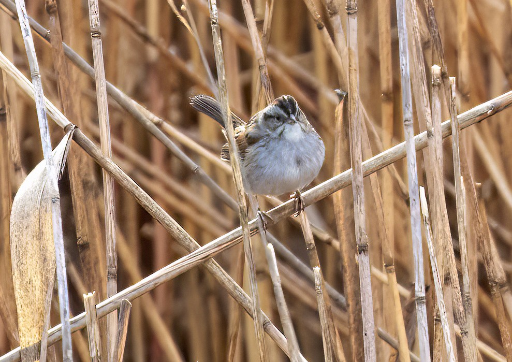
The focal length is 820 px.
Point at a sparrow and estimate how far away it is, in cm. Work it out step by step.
Pixel: (272, 146)
Edge pixels: (195, 95), (316, 175)
Apparent size = √((316 − 195)² + (175 − 95)²) = 145 px
Real size ≈ 11.6 cm
Distance = focal length × real size / apparent size = 820 × 11.6 / 145 = 65.6 cm
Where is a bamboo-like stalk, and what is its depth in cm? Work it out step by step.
Pixel: (387, 176)
Edge pixels: (382, 0), (400, 355)
Apparent size = √((400 − 382)² + (355 − 0)²) = 355 px
Real size ≈ 27.0 cm
Distance = focal length × real size / apparent size = 820 × 27.0 / 355 = 62.4 cm
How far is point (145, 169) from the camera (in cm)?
75.1
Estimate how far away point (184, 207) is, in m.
0.749
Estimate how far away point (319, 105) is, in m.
0.745
